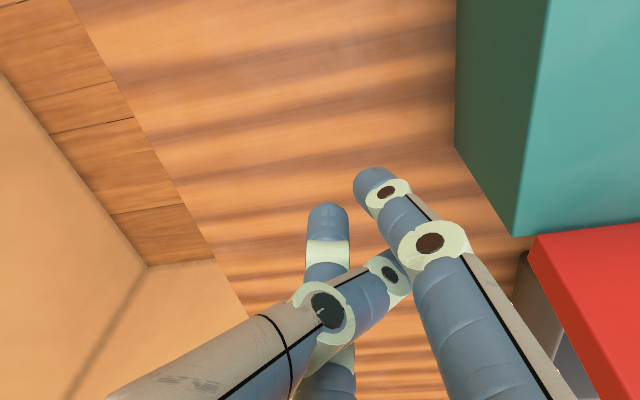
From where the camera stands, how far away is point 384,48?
246mm

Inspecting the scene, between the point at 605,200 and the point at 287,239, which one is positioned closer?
the point at 605,200

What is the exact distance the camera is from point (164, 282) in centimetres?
151.0

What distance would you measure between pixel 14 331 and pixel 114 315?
39.1 centimetres

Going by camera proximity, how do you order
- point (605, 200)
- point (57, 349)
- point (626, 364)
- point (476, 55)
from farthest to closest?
point (57, 349) > point (476, 55) > point (605, 200) > point (626, 364)

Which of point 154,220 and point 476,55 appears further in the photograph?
point 154,220

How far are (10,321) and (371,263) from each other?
1.367 metres

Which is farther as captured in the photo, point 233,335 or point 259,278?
point 259,278

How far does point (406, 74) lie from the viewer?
0.842 feet

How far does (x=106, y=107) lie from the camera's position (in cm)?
114.9

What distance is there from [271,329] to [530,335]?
48mm

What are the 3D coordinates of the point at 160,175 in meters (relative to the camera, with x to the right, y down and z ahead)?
(-0.636, -0.098, 1.308)

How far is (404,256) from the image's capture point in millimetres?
84

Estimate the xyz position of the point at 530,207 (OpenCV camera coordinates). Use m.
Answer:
(0.116, 0.004, 0.180)

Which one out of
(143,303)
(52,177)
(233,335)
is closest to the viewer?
(233,335)

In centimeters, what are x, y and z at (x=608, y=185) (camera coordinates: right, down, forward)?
(15.0, -0.8, 17.0)

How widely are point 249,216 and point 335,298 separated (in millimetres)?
276

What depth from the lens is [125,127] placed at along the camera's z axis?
1191 mm

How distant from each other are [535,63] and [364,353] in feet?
1.514

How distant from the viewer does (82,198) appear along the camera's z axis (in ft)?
4.336

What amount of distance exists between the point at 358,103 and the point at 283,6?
9.0 cm

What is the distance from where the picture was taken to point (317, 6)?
0.232 metres

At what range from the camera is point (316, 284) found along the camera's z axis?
0.085 m
